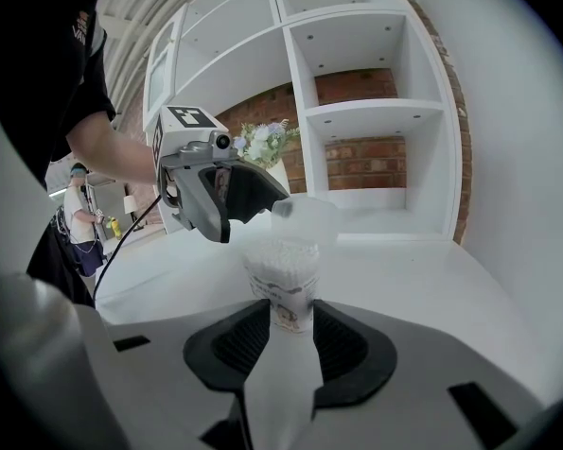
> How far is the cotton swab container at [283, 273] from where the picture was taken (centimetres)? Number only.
9.0
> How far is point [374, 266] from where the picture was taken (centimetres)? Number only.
17.9
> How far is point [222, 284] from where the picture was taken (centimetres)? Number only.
21.0
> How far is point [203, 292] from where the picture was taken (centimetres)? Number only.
19.5
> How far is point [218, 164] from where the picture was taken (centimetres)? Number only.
16.1
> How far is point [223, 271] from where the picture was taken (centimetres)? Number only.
24.5
